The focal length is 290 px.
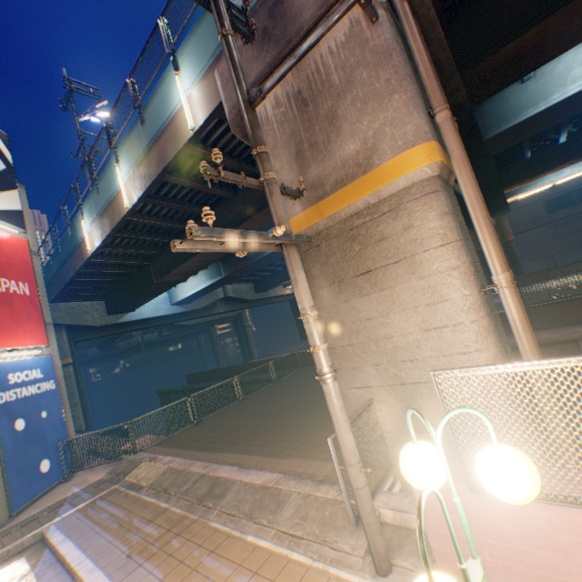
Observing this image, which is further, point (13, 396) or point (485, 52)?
point (13, 396)

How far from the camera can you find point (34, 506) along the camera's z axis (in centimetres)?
873

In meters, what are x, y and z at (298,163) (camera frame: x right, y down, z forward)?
(0.15, -2.46, 5.60)

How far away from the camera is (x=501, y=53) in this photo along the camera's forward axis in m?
6.93

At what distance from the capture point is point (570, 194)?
3362cm

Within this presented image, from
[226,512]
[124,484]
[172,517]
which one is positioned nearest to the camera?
[226,512]

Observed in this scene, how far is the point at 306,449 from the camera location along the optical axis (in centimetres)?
678

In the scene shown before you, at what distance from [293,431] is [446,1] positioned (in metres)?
11.6

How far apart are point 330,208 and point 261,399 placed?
1018 cm

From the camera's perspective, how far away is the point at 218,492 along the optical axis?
609cm

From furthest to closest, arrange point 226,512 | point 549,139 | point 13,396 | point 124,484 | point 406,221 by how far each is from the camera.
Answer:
point 549,139 > point 13,396 > point 124,484 > point 226,512 > point 406,221

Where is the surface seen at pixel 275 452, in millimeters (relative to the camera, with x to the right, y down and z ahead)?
(-390, 3959, 7137)

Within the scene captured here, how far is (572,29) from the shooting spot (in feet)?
22.4

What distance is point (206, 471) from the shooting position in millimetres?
7031

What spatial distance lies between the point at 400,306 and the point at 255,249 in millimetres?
2601

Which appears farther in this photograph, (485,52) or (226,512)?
(485,52)

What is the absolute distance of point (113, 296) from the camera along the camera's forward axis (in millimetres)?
22656

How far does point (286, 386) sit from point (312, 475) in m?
8.69

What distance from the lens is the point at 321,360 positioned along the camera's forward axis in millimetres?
3617

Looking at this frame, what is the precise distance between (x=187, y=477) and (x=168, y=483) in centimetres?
61

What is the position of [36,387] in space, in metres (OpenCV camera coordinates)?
(-8.80, 3.35, 10.07)

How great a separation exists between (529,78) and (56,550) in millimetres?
19280

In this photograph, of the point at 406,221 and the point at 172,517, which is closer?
the point at 406,221
